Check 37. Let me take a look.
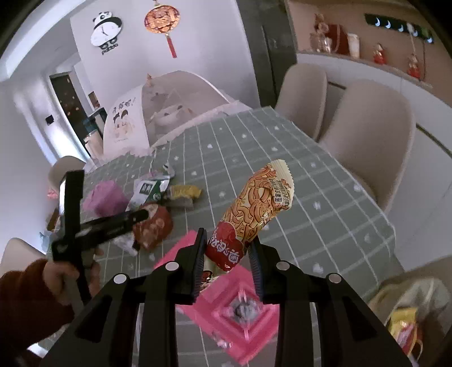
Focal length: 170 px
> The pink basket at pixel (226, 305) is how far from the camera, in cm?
Approximately 16.1 cm
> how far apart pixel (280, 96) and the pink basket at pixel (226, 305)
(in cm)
Approximately 120.3 cm
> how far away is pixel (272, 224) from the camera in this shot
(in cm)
Approximately 26.5 cm
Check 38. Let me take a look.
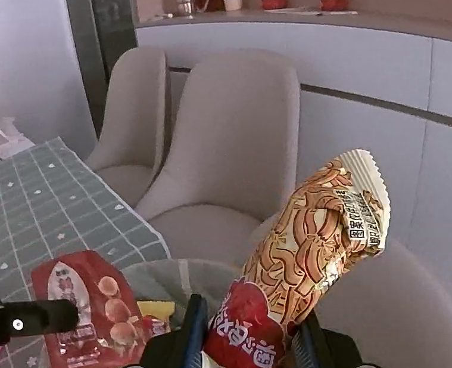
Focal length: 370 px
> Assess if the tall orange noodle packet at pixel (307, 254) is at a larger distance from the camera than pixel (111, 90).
No
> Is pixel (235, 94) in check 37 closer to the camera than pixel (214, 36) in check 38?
No
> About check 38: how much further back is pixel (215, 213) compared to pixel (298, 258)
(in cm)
Approximately 97.9 cm
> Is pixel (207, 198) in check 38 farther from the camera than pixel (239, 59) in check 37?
No
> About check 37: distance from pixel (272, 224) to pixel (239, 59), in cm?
Approximately 202.1 cm
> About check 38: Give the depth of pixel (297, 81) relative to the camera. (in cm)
Approximately 85.2 cm
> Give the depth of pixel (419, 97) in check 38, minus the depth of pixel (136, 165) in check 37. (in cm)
24.1 cm
